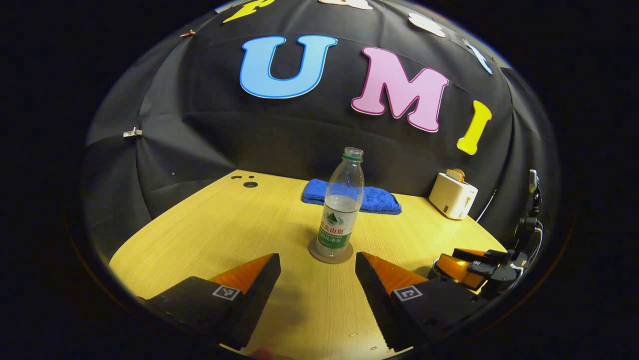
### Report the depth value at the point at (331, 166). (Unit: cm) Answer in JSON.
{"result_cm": 58.1}

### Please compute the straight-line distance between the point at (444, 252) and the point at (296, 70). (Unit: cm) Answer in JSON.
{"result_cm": 72.7}

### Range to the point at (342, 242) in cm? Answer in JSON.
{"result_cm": 25.8}

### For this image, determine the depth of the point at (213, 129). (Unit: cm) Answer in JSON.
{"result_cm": 46.9}

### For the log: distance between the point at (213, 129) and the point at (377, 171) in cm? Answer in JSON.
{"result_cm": 65.0}

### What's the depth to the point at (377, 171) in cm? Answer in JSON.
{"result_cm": 59.0}

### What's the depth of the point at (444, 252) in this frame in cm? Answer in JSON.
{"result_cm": 30.3}

